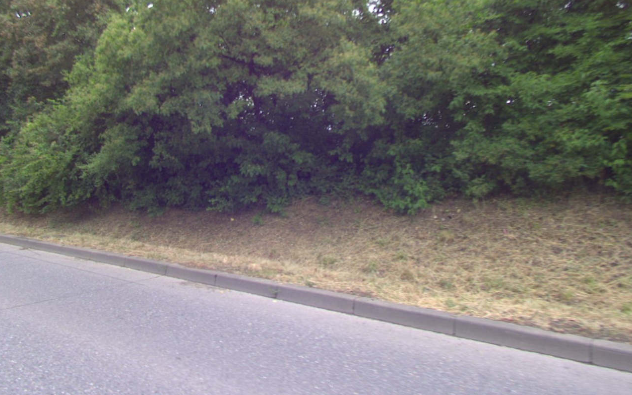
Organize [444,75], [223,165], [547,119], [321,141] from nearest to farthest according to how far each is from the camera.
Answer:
[547,119], [444,75], [321,141], [223,165]

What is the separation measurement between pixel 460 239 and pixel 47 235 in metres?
8.28

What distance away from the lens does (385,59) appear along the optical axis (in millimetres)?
7467

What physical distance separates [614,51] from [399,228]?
11.3 ft

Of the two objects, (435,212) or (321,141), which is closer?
(435,212)

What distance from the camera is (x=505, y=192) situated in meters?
7.53

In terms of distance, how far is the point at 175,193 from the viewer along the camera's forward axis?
33.3ft

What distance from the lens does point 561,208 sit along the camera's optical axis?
686cm

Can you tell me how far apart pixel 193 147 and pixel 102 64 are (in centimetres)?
247

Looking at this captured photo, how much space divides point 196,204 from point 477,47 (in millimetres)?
6095

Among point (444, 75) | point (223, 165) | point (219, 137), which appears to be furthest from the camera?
point (223, 165)

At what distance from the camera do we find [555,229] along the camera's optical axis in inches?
259

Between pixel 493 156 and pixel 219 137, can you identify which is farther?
pixel 219 137

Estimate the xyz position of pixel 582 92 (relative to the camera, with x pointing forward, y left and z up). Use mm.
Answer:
(6944, -3451, 1357)

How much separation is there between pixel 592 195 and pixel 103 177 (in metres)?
9.10

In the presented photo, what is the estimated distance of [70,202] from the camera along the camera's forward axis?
40.6 ft

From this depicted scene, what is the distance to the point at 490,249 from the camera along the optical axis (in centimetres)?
664

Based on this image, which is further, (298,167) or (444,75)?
(298,167)

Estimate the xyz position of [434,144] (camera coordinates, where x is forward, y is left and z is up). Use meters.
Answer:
(8.15, -1.86, 0.83)

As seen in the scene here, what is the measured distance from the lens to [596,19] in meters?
6.86

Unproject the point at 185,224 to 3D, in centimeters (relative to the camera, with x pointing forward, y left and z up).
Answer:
(969, 262, -52)

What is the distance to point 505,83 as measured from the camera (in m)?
7.01

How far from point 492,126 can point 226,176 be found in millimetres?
4786
